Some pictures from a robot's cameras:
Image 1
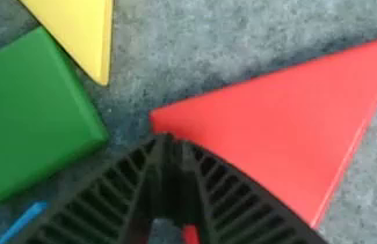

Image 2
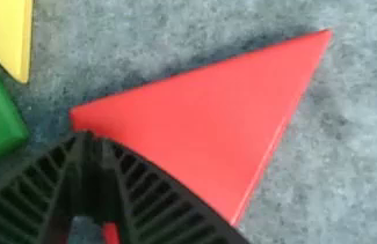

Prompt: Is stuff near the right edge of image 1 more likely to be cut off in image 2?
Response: no

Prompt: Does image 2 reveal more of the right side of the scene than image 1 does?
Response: yes

